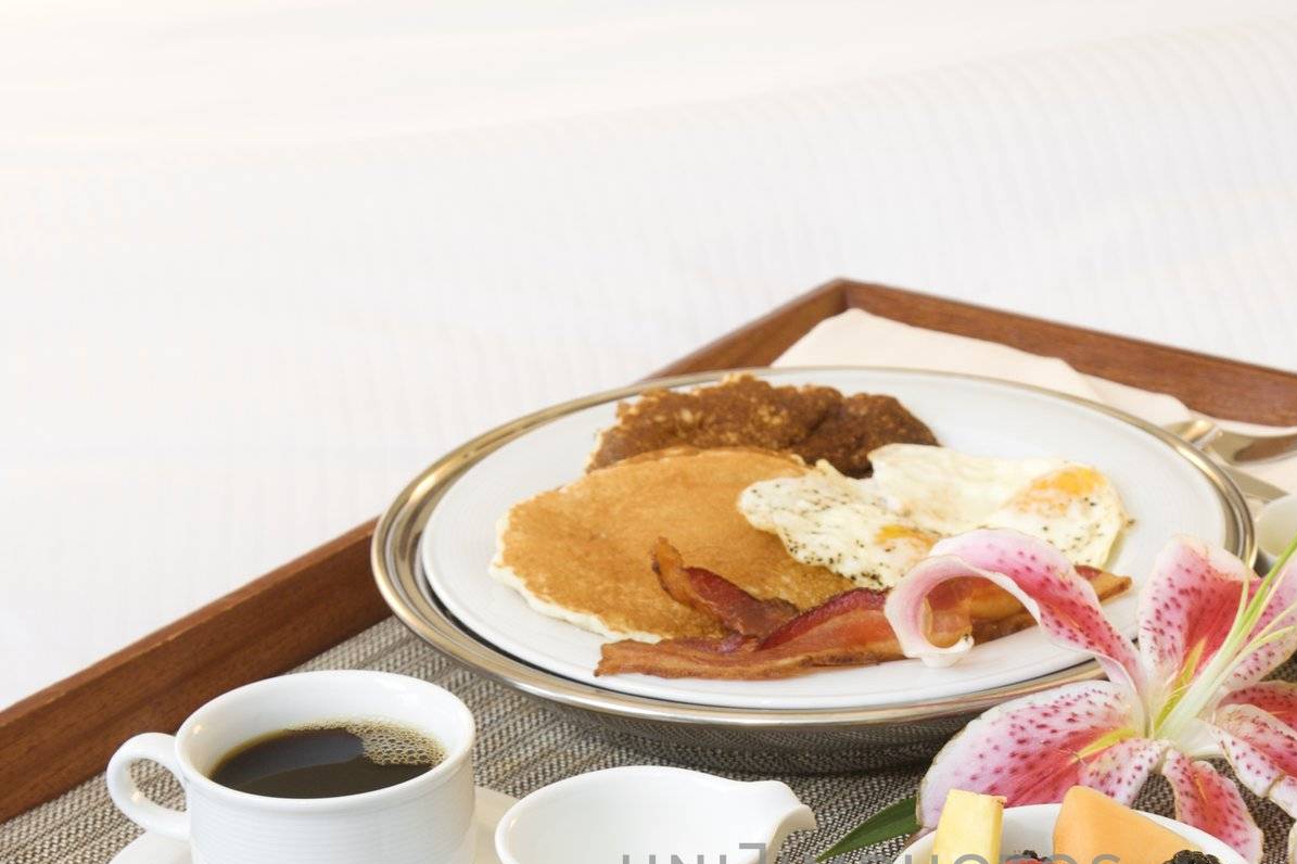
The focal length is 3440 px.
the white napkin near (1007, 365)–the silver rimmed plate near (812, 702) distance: 37 centimetres
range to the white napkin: 139 centimetres
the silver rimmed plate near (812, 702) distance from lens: 106 centimetres
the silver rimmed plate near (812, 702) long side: 28 centimetres
